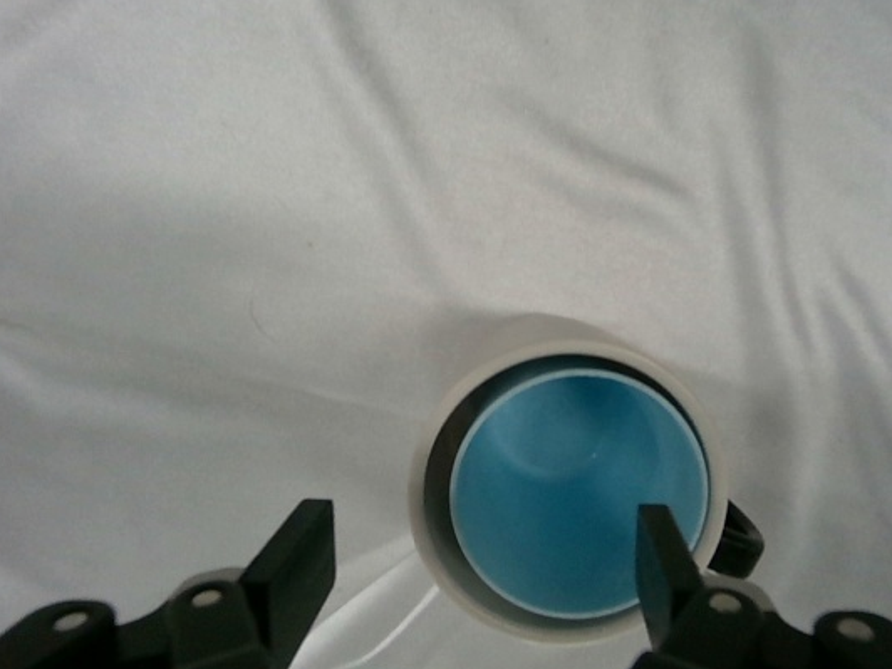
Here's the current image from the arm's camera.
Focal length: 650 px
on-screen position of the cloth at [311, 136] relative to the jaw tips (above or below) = above
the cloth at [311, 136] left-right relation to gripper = left
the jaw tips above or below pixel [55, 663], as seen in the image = above
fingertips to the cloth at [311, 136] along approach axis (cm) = 10
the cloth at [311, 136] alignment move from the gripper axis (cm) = left: 8, then up: 12
